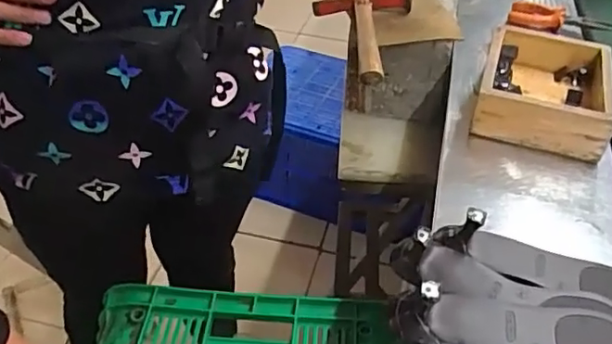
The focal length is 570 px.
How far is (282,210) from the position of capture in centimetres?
176.1

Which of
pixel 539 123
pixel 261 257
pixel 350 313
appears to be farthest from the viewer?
pixel 261 257

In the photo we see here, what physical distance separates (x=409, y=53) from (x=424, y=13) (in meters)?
0.08

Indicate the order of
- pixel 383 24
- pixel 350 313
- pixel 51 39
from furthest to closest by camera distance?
pixel 383 24, pixel 350 313, pixel 51 39

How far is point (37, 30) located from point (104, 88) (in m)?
0.08

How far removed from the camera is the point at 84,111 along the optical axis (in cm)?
57.8

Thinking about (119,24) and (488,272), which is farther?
(119,24)

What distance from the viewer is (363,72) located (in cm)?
72.0

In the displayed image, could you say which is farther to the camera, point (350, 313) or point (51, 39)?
point (350, 313)

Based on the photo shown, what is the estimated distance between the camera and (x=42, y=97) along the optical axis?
575 millimetres

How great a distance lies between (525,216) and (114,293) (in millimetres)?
529

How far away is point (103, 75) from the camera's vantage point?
558 mm

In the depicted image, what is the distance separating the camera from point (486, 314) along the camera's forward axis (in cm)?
47.1

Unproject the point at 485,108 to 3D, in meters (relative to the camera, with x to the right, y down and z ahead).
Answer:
(0.207, -0.073, 0.644)

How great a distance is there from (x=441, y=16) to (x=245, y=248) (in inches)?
41.14

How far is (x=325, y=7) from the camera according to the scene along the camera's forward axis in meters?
0.87

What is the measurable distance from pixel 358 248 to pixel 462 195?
1024 millimetres

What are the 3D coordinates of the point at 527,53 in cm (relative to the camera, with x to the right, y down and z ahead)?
(30.4, -16.3, 76.3)

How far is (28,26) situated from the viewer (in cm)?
54.9

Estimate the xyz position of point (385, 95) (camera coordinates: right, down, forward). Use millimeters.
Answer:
(124, -120, 879)

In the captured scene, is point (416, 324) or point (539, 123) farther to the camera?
point (539, 123)

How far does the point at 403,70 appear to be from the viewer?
84.3 cm

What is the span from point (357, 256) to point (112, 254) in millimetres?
850
